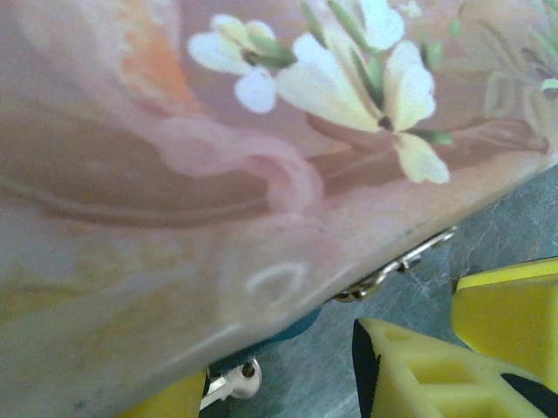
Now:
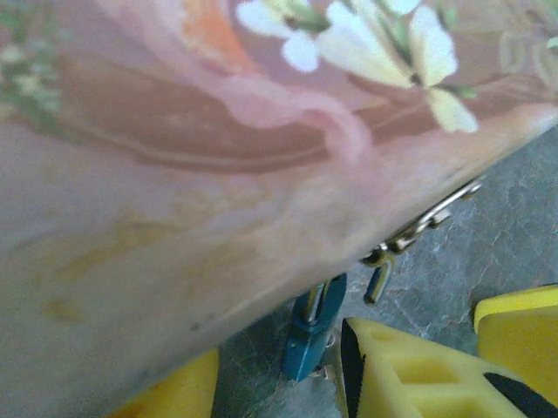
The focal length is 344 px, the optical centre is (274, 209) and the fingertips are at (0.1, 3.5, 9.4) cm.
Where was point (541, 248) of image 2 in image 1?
[539, 217]
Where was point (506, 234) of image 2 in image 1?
[504, 202]
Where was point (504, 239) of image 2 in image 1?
[503, 206]
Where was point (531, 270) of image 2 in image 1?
[528, 237]
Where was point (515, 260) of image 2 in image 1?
[513, 227]
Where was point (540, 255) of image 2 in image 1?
[537, 223]
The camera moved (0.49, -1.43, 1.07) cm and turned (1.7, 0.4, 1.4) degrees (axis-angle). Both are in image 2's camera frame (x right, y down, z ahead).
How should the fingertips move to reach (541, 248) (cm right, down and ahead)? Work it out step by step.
Match in image 1: (539, 217)
Lens distortion: small
Corrected for the turn = (539, 217) rotated by (-1.7, -0.4, -1.4) degrees = (536, 221)
Shift in y = 221 - 248 = -27 px
Pixels from centre = 221 - 209 = 12 px
Depth = (focal length × move down - pixels from centre × move ahead) / shift = (344 × (-1.43) - 12 × 1.07) / (-27) = (-491.92 - 12.84) / (-27) = -504.76 / (-27) = 18.7 cm
Right of the camera ≈ 14.7 cm
Down from the camera ≈ 2.1 cm
From the fingertips = (right, down, depth) - fingertips = (14.7, 2.1, 18.7) - (0.1, 3.5, 9.4) = (14.6, -1.4, 9.3) cm
Would the fingertips close on that exact spot? no
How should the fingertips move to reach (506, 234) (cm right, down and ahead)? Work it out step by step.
Match in image 1: (504, 202)
Lens distortion: small
Corrected for the turn = (504, 202) rotated by (-1.7, -0.4, -1.4) degrees = (500, 207)
Shift in y = 207 - 234 = -27 px
Pixels from centre = 207 - 209 = -2 px
Depth = (focal length × move down - pixels from centre × move ahead) / shift = (344 × (-1.43) - (-2) × 1.07) / (-27) = (-491.92 - (-2.14)) / (-27) = -489.78 / (-27) = 18.1 cm
Right of the camera ≈ 12.4 cm
Down from the camera ≈ 1.3 cm
From the fingertips = (right, down, depth) - fingertips = (12.4, 1.3, 18.1) - (0.1, 3.5, 9.4) = (12.3, -2.2, 8.7) cm
Would the fingertips close on that exact spot? no
